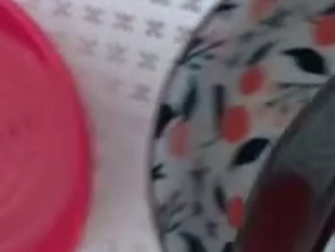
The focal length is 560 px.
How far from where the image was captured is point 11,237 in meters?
0.202

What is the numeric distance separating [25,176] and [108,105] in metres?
0.040

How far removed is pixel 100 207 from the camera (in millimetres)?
201

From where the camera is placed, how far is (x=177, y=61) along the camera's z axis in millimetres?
186

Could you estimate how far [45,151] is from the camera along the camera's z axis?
0.198 m

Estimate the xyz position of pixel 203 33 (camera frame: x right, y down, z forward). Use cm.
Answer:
(1.2, -2.9, 18.3)

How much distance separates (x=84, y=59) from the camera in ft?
0.642

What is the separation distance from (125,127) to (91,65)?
0.080ft

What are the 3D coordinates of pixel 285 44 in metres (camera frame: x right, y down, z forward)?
(0.038, -0.026, 0.182)

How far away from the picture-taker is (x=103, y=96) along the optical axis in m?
0.196

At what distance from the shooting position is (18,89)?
0.198 m

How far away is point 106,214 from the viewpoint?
20.1cm

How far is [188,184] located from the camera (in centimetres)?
17.8

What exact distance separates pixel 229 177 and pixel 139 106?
0.040m

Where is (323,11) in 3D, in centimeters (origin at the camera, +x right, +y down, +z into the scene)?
(5.0, -3.6, 18.1)
